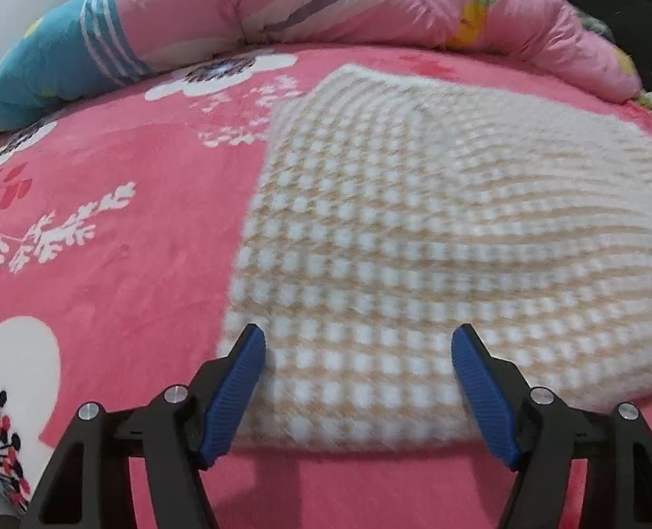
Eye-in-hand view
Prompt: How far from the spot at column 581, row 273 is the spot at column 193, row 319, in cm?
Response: 18.8

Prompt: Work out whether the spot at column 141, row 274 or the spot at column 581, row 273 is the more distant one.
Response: spot at column 141, row 274

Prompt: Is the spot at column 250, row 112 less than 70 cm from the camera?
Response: Yes

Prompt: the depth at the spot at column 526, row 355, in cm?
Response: 10.8

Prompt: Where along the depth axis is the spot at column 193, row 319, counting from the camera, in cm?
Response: 15.0

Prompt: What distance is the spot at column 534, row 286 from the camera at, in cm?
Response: 12.4

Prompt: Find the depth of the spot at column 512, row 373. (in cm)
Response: 7.8

